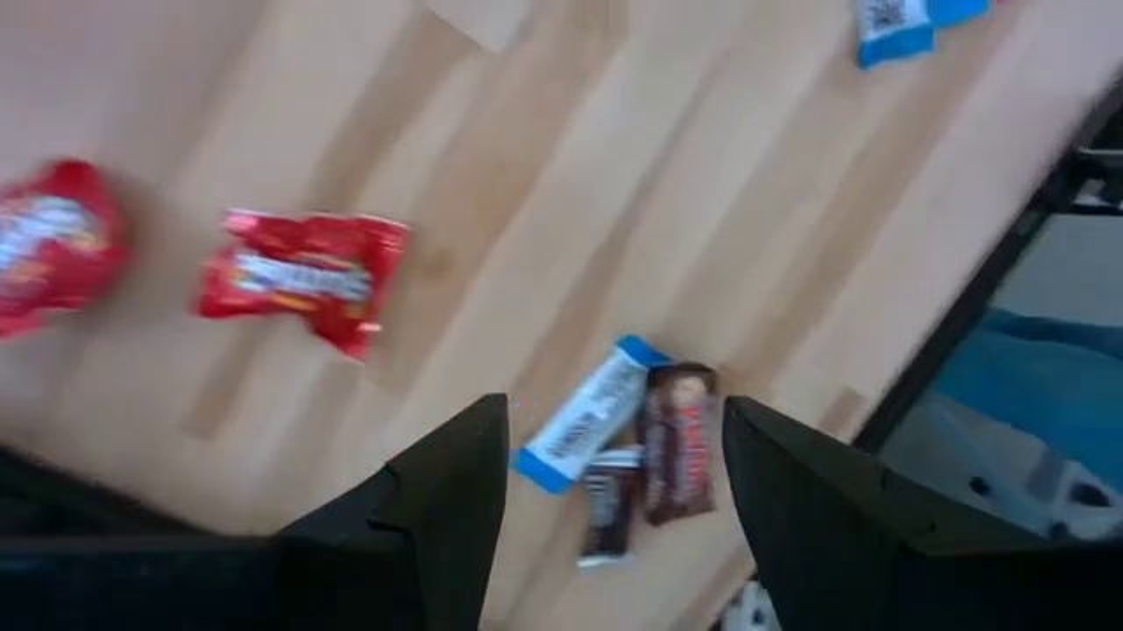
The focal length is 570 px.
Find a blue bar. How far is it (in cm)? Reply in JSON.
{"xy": [581, 412], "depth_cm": 29.4}
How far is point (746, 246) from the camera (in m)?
0.293
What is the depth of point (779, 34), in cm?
27.0
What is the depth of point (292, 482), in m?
0.294
